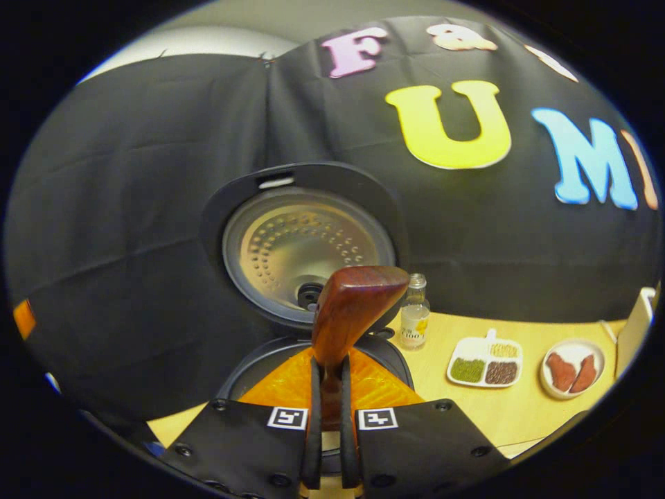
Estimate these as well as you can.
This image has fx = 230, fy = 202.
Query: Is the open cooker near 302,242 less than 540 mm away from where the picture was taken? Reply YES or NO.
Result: YES
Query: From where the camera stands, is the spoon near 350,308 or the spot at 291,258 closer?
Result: The spoon near 350,308 is the nearer one.
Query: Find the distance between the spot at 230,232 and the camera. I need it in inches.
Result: The spot at 230,232 sits about 8.7 in away.
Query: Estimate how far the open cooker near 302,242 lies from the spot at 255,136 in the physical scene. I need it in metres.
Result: Around 0.845 m.
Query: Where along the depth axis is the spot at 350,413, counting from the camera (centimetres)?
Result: 6.3 cm from the camera.
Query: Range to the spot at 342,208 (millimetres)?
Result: 197 mm or so.
